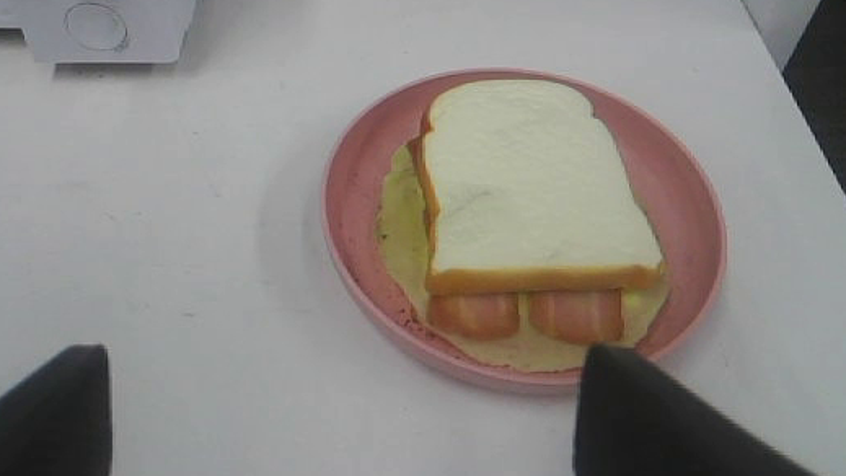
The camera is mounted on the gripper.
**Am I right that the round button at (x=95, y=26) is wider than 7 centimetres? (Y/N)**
N.

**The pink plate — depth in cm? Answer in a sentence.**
The camera sees the pink plate at a depth of 45.0 centimetres.

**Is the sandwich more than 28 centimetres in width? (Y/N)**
N.

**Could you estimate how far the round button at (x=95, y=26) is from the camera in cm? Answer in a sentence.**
The picture puts the round button at (x=95, y=26) at a depth of 49.9 centimetres.

